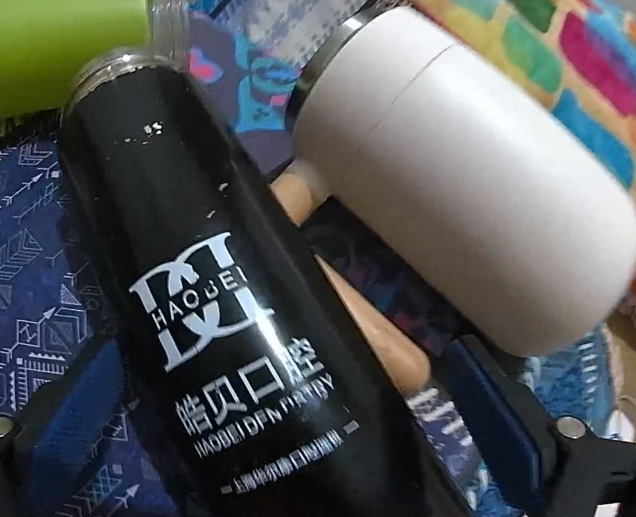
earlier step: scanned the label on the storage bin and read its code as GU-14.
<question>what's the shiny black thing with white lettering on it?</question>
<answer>a black bottle</answer>
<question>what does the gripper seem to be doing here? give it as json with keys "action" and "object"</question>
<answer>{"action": "reaching to grasp", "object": "black bottle"}</answer>
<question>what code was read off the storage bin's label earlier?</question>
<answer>the code on the bin's label was GU-14.</answer>
<question>Guess how far pixel x=475, y=131 is from the lens. [millimeters] Number only.</question>
<answer>120</answer>
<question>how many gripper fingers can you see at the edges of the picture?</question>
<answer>there are two gripper fingers in view.</answer>
<question>Depth of the white cup at x=463, y=182 from the viewer, in millimeters? Number only.</question>
<answer>123</answer>
